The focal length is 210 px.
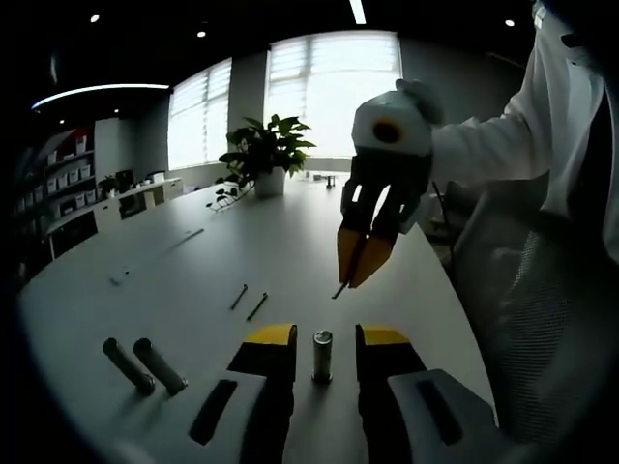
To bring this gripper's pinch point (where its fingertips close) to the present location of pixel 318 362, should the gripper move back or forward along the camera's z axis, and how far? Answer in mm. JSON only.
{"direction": "forward", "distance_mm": 21}

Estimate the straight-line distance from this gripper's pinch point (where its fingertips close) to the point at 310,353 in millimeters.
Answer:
90

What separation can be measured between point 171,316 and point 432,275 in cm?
40.2

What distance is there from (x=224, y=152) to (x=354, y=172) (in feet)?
10.720

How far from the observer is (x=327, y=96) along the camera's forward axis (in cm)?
209.8

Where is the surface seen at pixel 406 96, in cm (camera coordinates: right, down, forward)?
(7.6, -12.6, 14.1)

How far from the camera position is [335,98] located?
2089mm

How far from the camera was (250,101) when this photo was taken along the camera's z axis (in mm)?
2271

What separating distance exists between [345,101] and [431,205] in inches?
61.91

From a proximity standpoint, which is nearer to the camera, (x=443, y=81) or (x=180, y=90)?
(x=443, y=81)

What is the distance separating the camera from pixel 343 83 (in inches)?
78.19

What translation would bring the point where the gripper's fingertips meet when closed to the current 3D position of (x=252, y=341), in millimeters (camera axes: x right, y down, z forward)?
(-37, -8, -31)

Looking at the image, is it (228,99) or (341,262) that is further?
(228,99)

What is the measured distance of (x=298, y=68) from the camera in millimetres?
2002

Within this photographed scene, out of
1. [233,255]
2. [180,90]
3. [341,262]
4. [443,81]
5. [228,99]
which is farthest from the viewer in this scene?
[180,90]

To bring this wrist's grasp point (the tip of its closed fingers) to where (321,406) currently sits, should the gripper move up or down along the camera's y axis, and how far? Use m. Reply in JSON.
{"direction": "down", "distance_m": 0.082}

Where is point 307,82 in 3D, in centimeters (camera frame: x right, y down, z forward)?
(-19.4, -196.5, 207.4)

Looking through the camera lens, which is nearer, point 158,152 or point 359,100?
point 359,100

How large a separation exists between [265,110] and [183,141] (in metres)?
1.946

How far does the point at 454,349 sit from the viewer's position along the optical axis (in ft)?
0.551

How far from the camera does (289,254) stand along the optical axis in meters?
0.375

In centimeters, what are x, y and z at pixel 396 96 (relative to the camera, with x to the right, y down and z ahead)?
(6.5, -12.4, 14.1)

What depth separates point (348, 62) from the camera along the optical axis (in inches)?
72.80

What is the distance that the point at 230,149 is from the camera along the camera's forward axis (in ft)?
8.606

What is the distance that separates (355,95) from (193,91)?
2.928 m

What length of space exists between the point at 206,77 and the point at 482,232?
4.133 meters

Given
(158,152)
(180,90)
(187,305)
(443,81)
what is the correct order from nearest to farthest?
(187,305) → (443,81) → (180,90) → (158,152)
